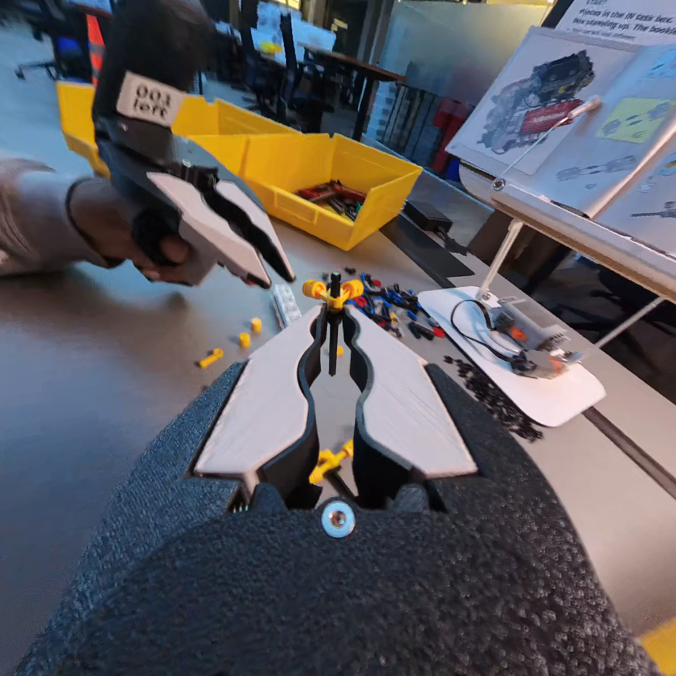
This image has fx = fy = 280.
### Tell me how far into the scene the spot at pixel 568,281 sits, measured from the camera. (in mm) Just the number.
2553

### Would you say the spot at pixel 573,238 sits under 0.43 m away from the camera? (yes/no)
Yes.

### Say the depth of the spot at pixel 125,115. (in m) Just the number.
0.197

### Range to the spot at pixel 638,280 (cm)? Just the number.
23.8

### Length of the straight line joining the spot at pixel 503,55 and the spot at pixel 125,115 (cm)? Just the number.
521.7

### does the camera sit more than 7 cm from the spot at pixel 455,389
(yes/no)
Yes.

